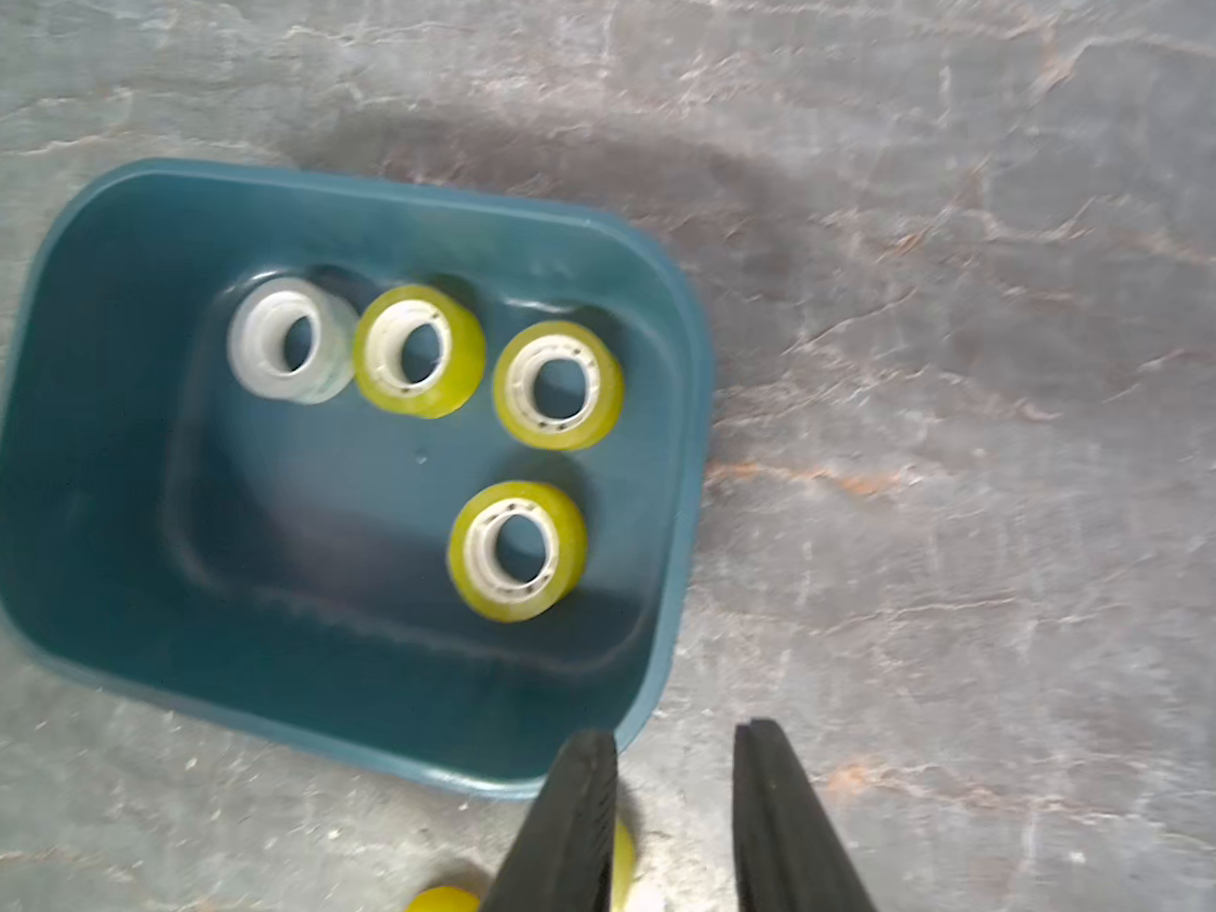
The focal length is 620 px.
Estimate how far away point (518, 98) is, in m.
0.270
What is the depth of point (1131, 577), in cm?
21.9
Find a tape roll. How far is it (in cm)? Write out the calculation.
Location: (413, 308)
Edges: (355, 339), (484, 363)
Span in the image = √((484 - 355)² + (363 - 339)²) = 131 px
Real span ≈ 5.2 cm
Distance = focal length · real span / span in the image = 620 · 5.2 / 131 = 24.6 cm
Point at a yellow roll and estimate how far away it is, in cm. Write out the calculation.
Location: (505, 597)
Edges: (454, 585), (579, 512)
Span in the image = √((579 - 454)² + (585 - 512)²) = 145 px
Real span ≈ 5.3 cm
Distance = focal length · real span / span in the image = 620 · 5.3 / 145 = 22.7 cm
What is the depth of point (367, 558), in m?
0.259
